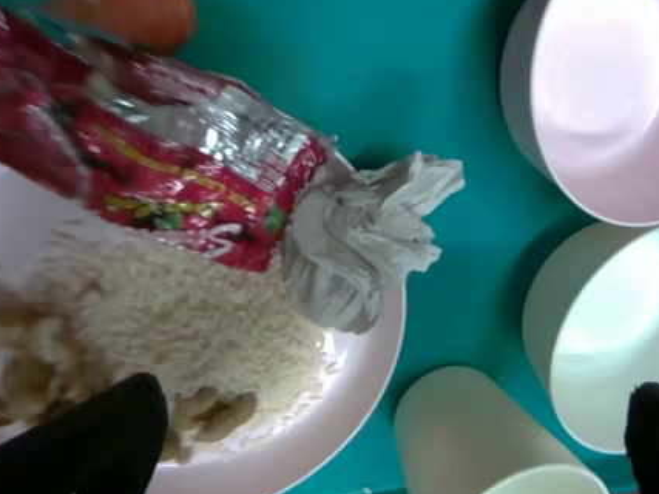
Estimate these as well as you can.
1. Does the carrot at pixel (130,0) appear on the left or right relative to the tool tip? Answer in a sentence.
Relative to the end effector, the carrot at pixel (130,0) falls on the left.
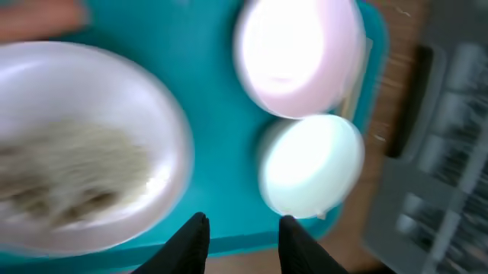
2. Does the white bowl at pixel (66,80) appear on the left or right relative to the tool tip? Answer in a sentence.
Relative to the end effector, the white bowl at pixel (66,80) falls on the left.
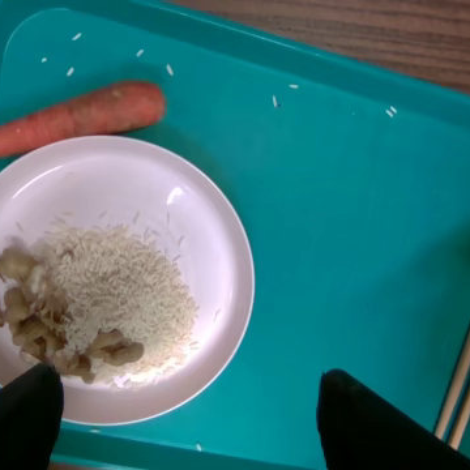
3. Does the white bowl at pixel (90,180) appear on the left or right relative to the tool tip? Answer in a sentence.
Relative to the end effector, the white bowl at pixel (90,180) falls on the left.
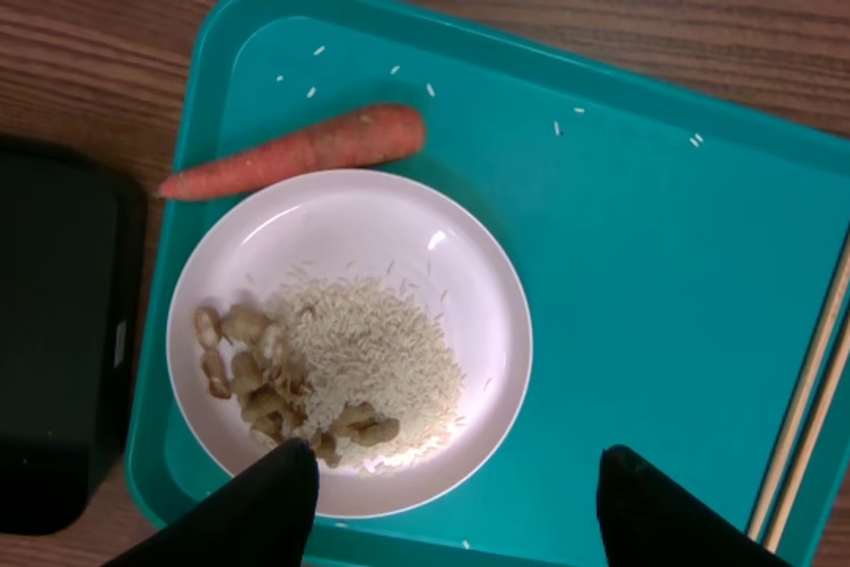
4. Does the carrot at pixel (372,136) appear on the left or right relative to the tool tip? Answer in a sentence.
Relative to the end effector, the carrot at pixel (372,136) falls on the left.
